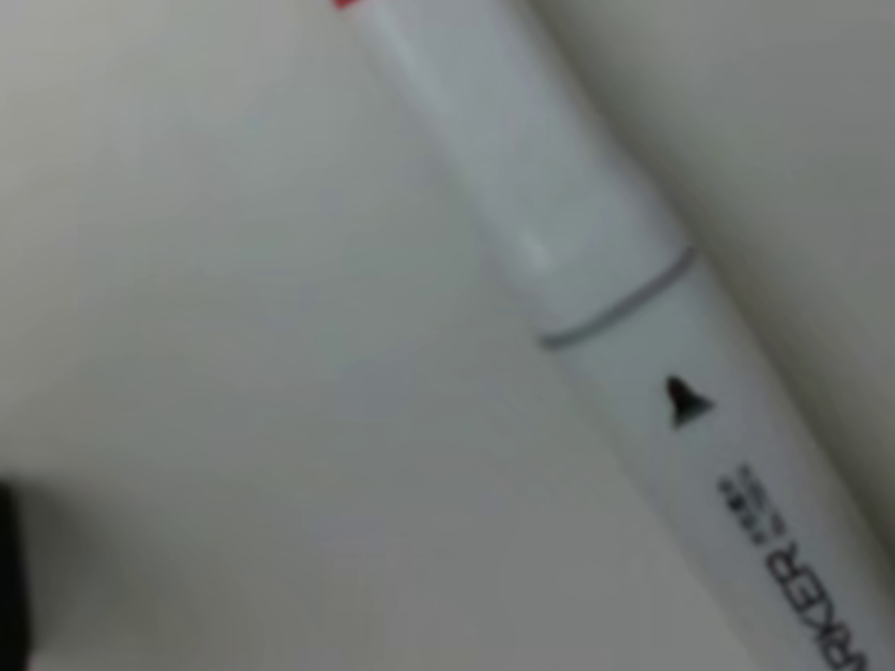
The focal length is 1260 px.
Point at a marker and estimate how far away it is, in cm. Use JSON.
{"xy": [584, 256], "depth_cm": 10.2}
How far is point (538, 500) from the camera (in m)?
0.122
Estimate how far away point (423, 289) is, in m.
0.115
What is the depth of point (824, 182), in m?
0.116
